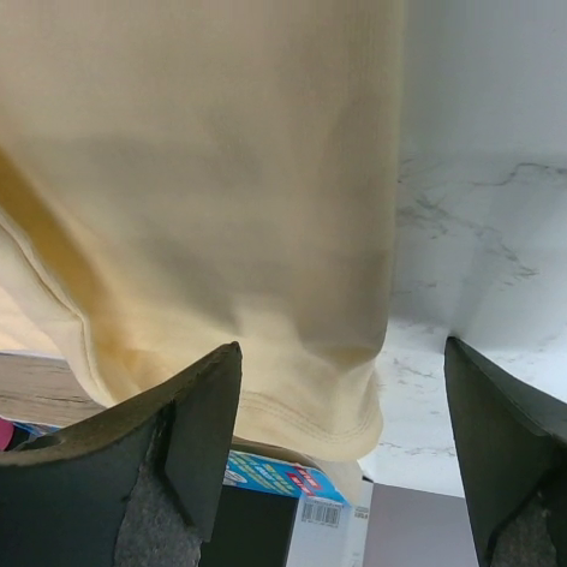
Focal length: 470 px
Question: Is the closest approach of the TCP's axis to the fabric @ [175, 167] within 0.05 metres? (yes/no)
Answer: no

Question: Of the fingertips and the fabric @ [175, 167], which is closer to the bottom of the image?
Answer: the fingertips

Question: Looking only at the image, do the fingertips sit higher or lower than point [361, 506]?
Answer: higher

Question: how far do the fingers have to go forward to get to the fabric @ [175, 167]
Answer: approximately 0.5 centimetres

